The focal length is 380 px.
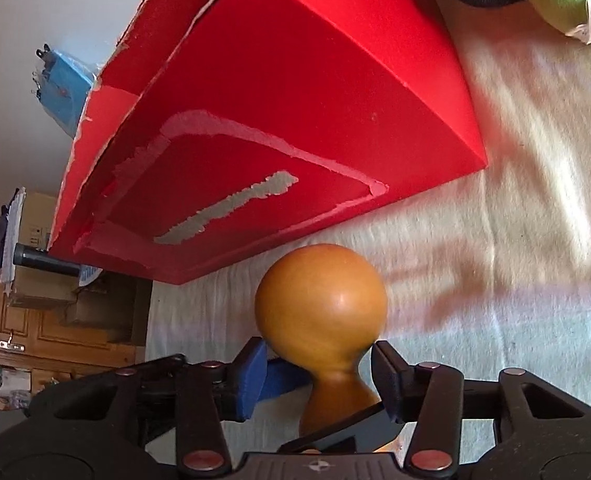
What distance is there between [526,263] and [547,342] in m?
0.032

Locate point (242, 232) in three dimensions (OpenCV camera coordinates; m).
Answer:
(-0.031, -0.004, 0.226)

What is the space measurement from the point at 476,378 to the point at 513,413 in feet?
0.271

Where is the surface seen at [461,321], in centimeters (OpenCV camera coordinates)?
(6.8, 3.4, 14.8)

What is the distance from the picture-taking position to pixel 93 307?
3.965ft

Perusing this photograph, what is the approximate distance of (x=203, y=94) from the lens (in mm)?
116

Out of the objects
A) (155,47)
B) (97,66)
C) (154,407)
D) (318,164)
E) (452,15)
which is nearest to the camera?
(154,407)

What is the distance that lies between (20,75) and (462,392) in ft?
3.941

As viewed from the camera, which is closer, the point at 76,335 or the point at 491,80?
the point at 491,80

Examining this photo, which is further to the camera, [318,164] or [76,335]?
[76,335]

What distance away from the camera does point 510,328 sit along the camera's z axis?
131mm

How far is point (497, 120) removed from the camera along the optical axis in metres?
0.154

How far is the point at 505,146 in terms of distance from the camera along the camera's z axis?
0.149 metres

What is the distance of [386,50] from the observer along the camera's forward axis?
0.110 metres

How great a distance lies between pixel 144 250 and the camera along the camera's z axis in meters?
0.259

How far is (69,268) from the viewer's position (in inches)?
37.45

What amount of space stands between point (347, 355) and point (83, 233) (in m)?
0.178

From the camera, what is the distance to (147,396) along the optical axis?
0.278ft

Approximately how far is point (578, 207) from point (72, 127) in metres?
1.115

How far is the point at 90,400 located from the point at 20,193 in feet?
4.590

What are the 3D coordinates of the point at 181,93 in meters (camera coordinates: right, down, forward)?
(-0.037, -0.047, 0.115)

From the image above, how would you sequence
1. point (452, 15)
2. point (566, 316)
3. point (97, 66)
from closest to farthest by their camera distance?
point (566, 316)
point (452, 15)
point (97, 66)

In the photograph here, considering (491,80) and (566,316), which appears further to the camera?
(491,80)
